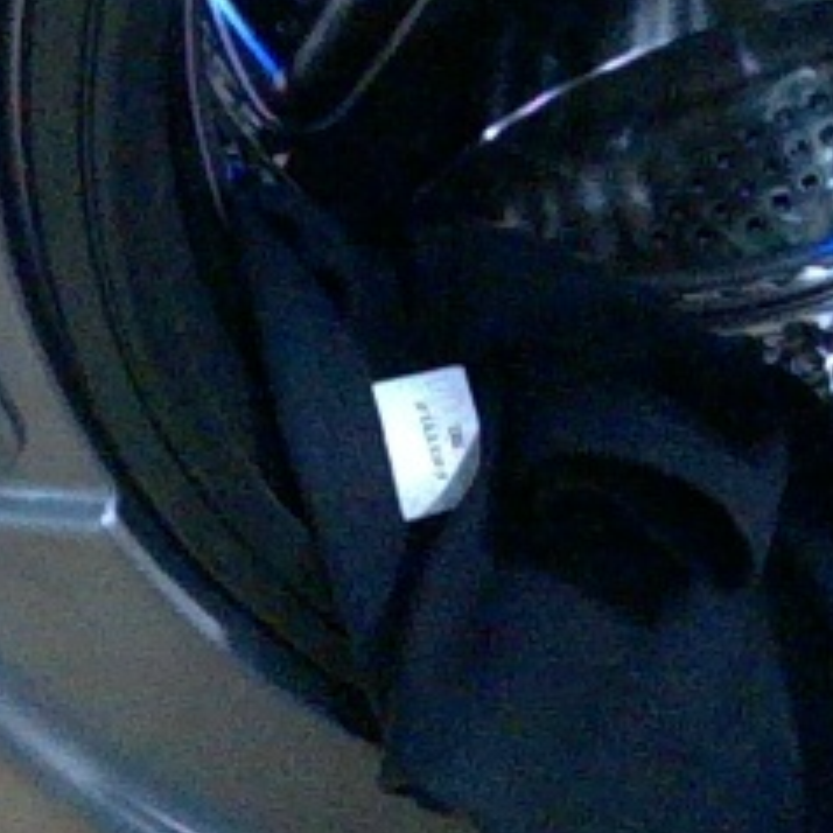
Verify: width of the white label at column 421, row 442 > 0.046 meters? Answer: No
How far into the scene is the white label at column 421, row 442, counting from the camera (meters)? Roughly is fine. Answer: 0.36 meters
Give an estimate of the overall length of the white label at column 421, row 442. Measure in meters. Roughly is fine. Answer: 0.04 meters
